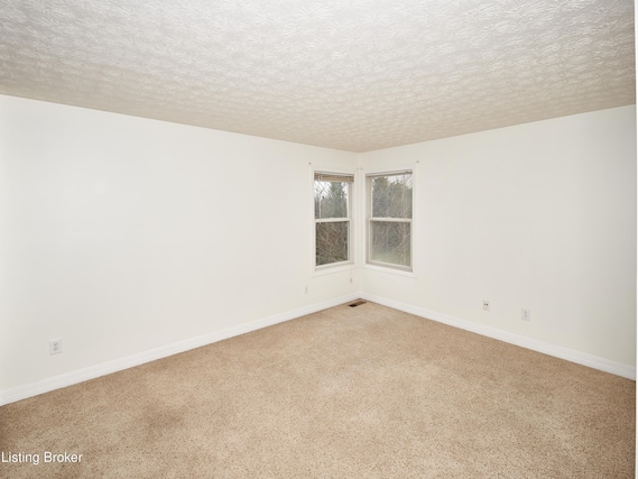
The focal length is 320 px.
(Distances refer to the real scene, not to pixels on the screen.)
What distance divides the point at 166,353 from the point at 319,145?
128 inches

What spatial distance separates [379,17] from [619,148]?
278cm

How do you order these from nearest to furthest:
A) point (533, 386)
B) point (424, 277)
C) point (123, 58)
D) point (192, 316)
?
1. point (123, 58)
2. point (533, 386)
3. point (192, 316)
4. point (424, 277)

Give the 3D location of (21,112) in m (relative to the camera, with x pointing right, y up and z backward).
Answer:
(-2.37, 1.01, -2.56)

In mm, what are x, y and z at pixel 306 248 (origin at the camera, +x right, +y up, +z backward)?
(-180, -131, -4697)

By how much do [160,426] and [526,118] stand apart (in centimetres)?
419

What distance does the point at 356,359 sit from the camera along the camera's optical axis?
3.27m

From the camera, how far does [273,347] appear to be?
3.58 m

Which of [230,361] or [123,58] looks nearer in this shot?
[123,58]

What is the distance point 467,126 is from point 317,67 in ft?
7.31

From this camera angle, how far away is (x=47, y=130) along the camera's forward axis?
105 inches

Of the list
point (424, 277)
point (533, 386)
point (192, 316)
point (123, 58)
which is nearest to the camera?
point (123, 58)

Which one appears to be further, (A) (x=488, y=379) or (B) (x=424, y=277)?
(B) (x=424, y=277)

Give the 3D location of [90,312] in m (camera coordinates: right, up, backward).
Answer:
(-2.09, -0.67, -2.93)

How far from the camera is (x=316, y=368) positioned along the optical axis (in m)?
3.10

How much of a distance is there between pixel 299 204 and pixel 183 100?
219 cm

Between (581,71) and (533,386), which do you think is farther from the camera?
(533,386)

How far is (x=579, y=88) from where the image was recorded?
2.46m

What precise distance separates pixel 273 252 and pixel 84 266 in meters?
2.05

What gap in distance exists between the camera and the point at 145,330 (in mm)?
3248

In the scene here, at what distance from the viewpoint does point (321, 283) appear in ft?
16.1

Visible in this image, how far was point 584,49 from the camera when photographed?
6.12 feet

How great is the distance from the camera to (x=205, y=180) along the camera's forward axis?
3581mm
